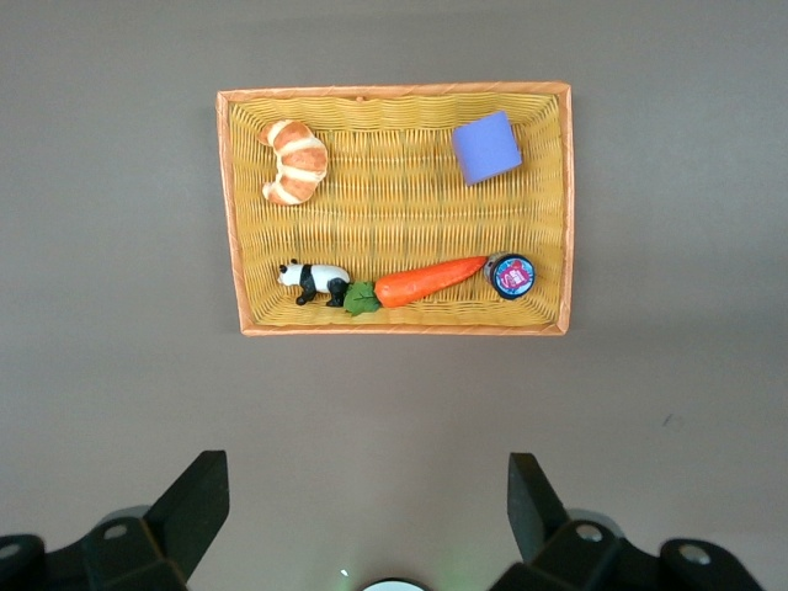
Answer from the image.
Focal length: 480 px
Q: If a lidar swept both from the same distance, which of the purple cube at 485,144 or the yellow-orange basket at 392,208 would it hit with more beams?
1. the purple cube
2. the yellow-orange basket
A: 2
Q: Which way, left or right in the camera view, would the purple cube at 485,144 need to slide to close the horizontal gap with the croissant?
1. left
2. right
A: 1
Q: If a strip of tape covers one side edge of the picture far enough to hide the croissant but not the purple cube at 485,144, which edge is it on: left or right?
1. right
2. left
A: 2
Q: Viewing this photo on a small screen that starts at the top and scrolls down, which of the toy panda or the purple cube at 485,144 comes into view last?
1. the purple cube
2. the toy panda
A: 2
